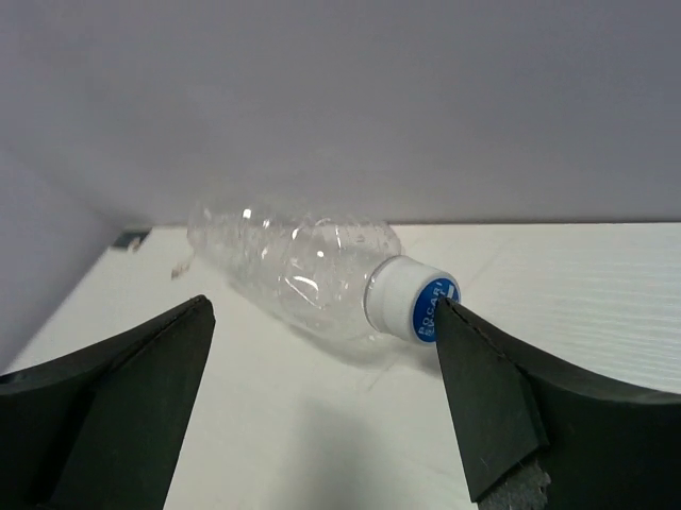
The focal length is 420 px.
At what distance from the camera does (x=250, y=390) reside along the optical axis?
23.5cm

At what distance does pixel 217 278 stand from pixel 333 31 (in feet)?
0.765

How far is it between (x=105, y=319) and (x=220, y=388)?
0.251 meters

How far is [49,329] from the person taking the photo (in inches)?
20.55

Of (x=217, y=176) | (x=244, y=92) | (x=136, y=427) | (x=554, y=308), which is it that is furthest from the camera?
(x=217, y=176)

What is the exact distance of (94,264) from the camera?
2.028 ft

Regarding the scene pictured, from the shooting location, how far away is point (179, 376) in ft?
0.390

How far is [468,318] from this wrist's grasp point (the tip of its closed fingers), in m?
0.052

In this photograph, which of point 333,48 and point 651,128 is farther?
point 333,48

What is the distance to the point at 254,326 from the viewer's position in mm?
271

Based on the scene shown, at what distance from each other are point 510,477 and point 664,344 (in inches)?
3.40

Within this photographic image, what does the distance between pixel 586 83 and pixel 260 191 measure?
0.729ft

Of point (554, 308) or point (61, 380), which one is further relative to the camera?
point (554, 308)

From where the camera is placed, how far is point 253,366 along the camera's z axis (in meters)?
0.247

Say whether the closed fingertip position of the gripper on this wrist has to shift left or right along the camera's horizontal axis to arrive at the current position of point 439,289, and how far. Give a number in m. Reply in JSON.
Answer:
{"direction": "right", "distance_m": 0.043}

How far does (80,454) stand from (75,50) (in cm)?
28.6

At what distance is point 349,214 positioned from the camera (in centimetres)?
26.7

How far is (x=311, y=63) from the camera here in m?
0.178

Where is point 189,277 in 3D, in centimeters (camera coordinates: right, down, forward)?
(-13.6, 1.5, 37.5)

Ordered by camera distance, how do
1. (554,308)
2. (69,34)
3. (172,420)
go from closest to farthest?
1. (172,420)
2. (554,308)
3. (69,34)

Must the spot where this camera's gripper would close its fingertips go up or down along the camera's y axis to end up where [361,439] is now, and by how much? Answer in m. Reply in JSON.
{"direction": "down", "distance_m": 0.059}

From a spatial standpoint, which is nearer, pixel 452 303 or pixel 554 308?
pixel 452 303

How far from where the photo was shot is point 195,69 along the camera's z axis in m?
0.221

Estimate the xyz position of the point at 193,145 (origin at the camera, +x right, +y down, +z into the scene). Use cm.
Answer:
(-10.5, -8.3, 29.6)

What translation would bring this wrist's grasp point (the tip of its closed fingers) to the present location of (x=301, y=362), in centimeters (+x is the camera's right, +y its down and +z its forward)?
(-1.5, 3.8, 7.6)

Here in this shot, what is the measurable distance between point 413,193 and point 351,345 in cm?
8.6

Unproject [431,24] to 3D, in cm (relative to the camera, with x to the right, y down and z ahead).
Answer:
(3.0, -7.9, 13.8)
